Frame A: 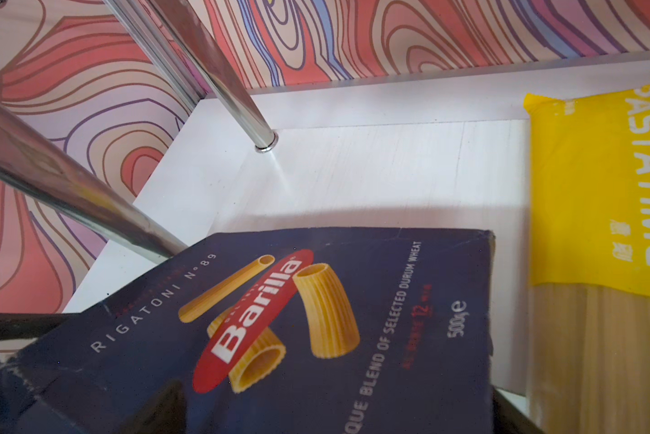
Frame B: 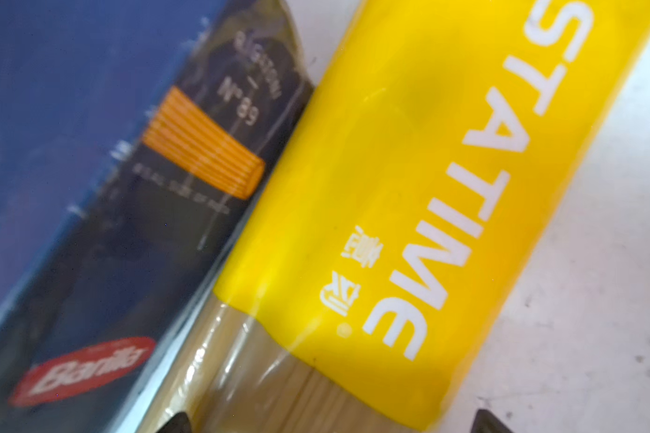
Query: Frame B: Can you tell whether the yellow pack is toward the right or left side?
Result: Right.
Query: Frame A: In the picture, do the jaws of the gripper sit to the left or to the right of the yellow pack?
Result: Left.
